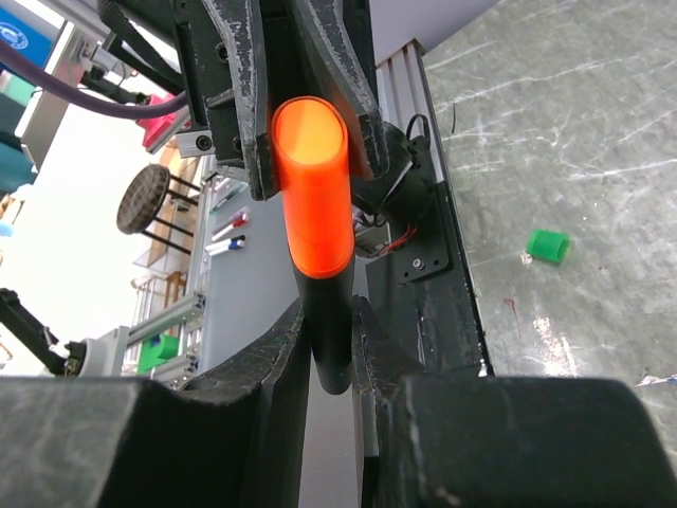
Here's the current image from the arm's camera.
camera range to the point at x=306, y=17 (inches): 4
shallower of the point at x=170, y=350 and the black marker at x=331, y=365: black marker at x=331, y=365
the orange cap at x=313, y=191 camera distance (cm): 8
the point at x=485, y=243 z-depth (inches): 17
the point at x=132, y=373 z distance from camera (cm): 90
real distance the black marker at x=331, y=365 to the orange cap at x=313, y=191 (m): 0.07
